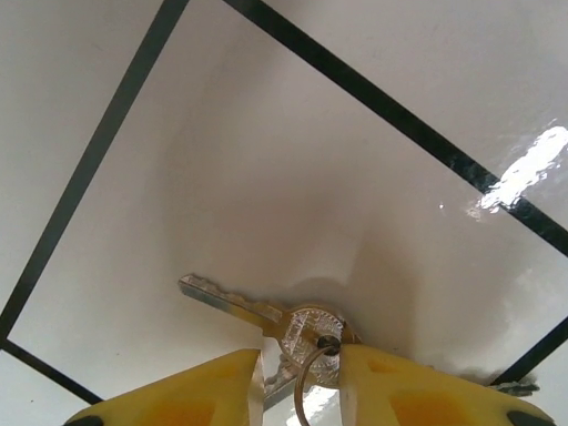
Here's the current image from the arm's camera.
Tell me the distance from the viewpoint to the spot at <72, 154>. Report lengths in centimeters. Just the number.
9.1
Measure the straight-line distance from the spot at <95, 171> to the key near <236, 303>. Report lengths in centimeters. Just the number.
4.1
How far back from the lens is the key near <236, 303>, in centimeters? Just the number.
9.7
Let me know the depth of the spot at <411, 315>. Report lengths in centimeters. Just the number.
9.3
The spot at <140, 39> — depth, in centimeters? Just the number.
8.2
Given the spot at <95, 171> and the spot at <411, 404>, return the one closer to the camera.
spot at <411, 404>
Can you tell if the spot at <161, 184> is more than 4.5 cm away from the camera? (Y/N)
Y.
